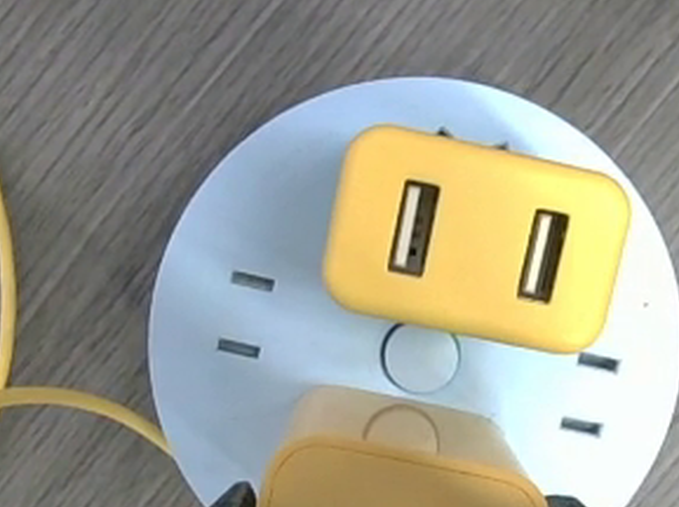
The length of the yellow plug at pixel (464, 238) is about 0.042 m.
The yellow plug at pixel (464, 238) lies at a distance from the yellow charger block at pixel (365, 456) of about 0.035 m.
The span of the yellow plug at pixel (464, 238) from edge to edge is 0.027 m.
